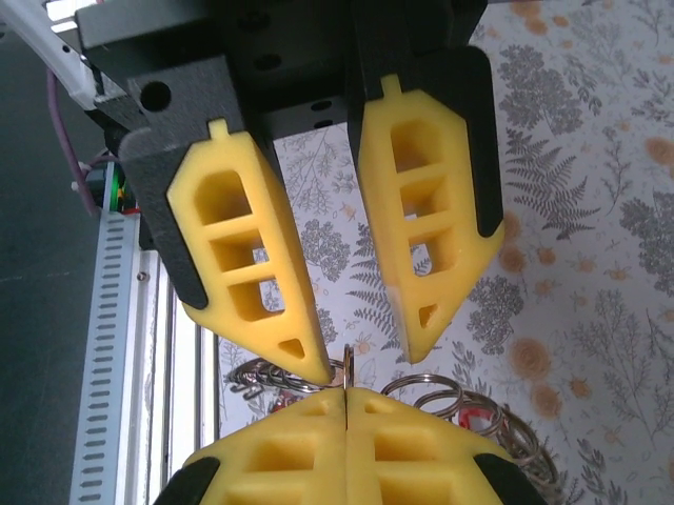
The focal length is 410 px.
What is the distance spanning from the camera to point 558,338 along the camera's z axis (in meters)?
0.418

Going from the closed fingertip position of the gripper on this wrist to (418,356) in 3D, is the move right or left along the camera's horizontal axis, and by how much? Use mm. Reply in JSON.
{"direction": "right", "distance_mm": 18}

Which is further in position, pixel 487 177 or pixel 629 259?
pixel 629 259

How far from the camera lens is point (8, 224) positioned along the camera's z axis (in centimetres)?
45.9

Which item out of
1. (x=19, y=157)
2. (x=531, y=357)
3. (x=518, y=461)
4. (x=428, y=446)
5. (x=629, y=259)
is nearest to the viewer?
(x=428, y=446)

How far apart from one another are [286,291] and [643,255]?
0.504 meters

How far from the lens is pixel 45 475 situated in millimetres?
370

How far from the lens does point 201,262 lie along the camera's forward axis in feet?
0.285

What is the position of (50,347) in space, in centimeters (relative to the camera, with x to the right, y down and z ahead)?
(-29.3, 9.7, 41.1)

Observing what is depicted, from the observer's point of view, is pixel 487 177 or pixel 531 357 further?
pixel 531 357

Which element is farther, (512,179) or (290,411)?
(512,179)

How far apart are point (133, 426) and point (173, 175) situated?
0.387 metres

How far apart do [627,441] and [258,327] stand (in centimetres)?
44.0

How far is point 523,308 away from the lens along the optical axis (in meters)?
0.429

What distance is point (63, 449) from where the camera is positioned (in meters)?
0.377

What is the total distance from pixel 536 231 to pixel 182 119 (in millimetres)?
458

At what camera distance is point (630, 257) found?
452 millimetres

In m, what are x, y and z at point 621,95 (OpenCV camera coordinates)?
(0.373, -0.208, 0.537)

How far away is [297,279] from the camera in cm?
9.1

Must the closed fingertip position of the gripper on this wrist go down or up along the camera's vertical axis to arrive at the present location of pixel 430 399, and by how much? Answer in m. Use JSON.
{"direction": "down", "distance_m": 0.102}

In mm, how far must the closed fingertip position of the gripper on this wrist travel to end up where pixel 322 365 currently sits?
11

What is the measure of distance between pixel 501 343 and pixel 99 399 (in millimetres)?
400

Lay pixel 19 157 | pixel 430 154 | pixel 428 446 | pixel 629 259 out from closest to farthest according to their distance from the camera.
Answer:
pixel 428 446
pixel 430 154
pixel 629 259
pixel 19 157

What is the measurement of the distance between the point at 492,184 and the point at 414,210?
0.084 feet

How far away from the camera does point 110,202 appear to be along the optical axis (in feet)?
1.546

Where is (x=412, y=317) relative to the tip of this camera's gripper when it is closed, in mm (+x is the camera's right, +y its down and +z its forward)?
(16, -21, 2)

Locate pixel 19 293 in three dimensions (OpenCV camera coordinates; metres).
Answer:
(-0.340, 0.043, 0.431)
